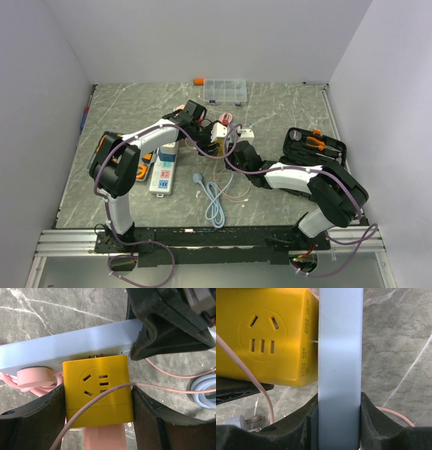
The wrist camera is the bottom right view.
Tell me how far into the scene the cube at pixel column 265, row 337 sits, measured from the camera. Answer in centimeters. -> 11.3 cm.
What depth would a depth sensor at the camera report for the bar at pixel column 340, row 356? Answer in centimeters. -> 10.9 cm.
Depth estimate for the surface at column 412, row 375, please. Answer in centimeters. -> 16.4 cm.
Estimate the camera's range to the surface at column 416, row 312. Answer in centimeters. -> 16.7 cm.
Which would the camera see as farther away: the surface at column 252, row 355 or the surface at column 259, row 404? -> The surface at column 259, row 404.
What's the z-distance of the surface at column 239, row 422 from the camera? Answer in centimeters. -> 20.5 cm.
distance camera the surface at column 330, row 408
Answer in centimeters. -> 11.0 cm.
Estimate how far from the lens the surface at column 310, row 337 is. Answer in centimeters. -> 11.5 cm.
